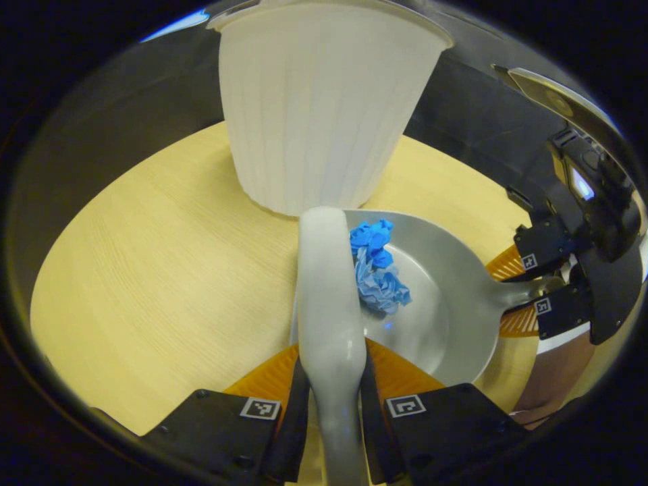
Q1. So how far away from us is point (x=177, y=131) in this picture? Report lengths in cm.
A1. 33.6 centimetres

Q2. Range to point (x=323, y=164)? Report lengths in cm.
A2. 18.0 centimetres

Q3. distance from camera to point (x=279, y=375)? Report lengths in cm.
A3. 9.0 centimetres

